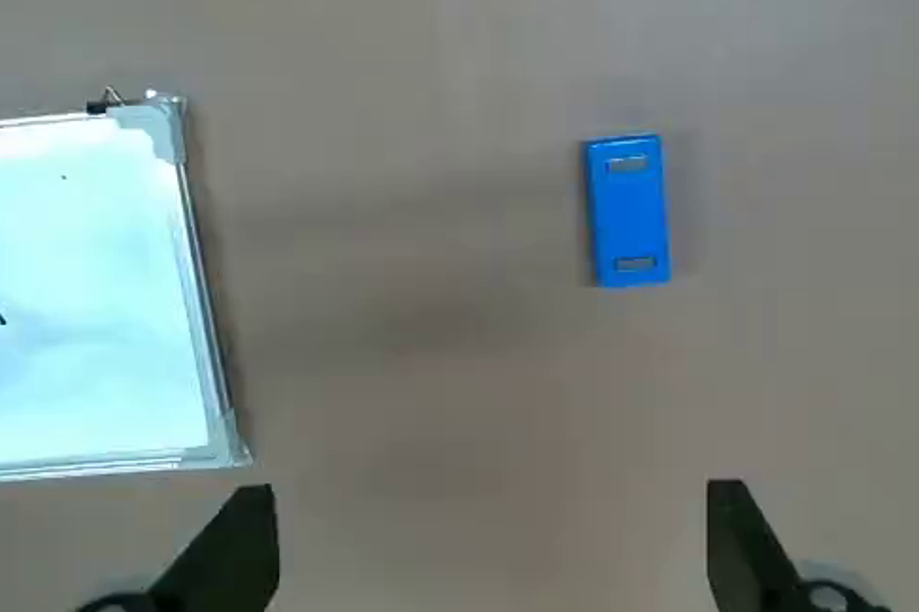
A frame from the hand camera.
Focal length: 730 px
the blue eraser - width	2.1 inches
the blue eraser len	4.2 inches
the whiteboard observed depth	23.2 inches
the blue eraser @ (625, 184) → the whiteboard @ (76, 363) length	18.3 inches
